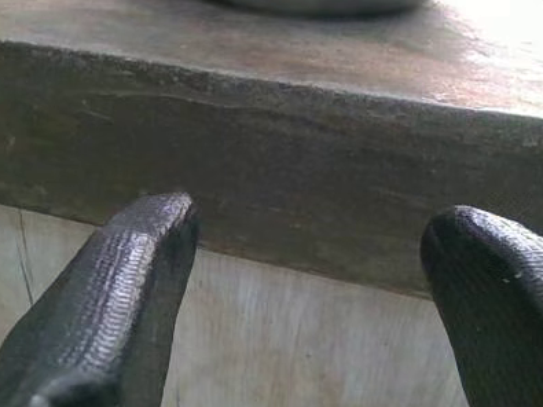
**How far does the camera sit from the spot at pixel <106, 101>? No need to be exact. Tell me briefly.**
The depth is 20 cm.

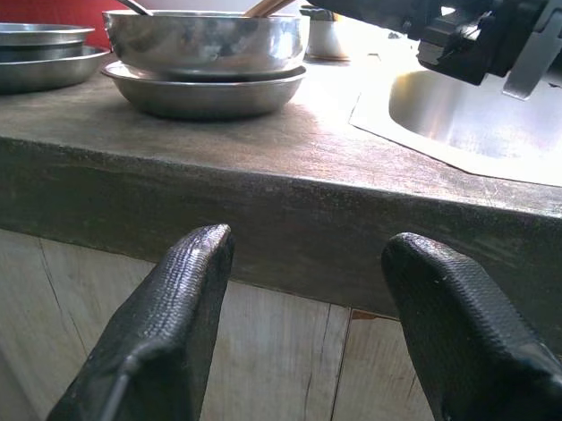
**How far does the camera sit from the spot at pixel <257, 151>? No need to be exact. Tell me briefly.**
The depth is 22 cm.

